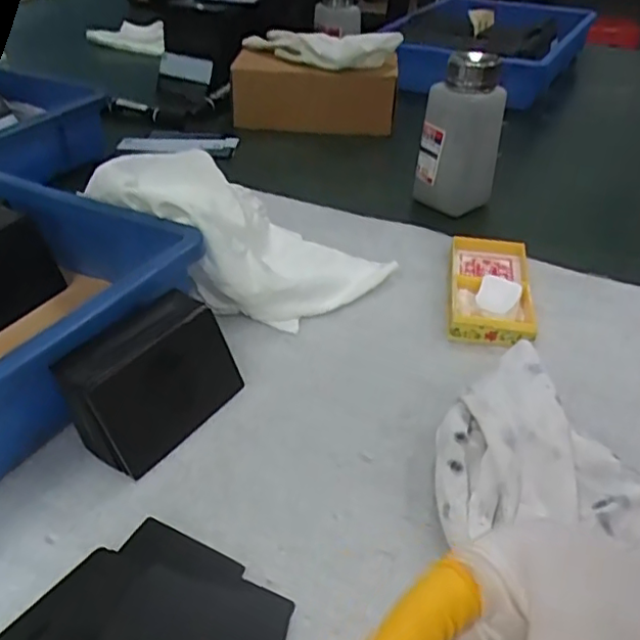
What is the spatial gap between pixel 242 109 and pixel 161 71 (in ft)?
0.536

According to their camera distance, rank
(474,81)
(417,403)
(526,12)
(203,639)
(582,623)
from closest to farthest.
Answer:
(582,623) < (203,639) < (417,403) < (474,81) < (526,12)

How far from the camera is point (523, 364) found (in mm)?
352

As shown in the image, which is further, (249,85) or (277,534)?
(249,85)

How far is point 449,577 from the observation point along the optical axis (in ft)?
0.680

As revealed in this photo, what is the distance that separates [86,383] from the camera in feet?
0.976

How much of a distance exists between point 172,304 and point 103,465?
0.091 metres

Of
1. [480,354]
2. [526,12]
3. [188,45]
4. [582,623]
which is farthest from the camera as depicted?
[526,12]

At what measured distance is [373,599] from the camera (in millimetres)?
265

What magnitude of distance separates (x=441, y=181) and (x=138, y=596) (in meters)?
0.403

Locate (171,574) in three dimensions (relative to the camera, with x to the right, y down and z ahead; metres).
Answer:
(-0.063, 0.107, 0.265)

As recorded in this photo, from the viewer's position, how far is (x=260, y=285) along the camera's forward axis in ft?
1.295

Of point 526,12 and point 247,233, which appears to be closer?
point 247,233

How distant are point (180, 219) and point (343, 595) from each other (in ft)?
0.756

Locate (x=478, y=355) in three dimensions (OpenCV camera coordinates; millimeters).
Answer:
(98, 22, 390)

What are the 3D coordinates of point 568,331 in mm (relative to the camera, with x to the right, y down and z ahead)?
(160, 8, 404)

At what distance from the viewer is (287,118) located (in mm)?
658

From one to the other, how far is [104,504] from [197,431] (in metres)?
0.060

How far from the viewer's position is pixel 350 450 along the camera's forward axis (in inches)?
12.85

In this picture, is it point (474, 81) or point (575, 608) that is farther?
point (474, 81)

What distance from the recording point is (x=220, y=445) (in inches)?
12.94

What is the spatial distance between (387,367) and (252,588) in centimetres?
15.4

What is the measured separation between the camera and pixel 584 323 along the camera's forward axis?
1.355 feet
